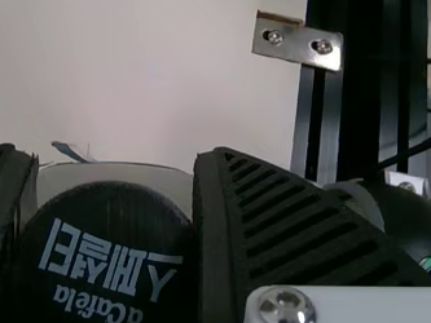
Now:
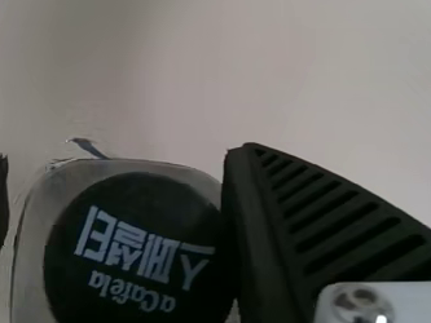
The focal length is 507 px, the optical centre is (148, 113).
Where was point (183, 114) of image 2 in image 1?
out of view
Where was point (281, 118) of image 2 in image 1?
out of view
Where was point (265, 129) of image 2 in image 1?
out of view
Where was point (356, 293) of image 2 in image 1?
on the gripper
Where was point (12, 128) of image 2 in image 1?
out of view
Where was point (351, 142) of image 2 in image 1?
out of view
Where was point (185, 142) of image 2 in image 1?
out of view
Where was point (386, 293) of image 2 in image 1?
on the gripper
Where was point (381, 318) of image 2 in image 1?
on the gripper
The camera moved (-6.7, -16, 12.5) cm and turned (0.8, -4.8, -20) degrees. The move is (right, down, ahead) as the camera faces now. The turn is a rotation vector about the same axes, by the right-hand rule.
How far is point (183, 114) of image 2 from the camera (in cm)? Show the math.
Same point in image 1: out of view, so can't triangulate
Depth ≈ 28.2 cm
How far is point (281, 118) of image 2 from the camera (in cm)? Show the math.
Same point in image 1: out of view, so can't triangulate
Depth ≈ 28.9 cm
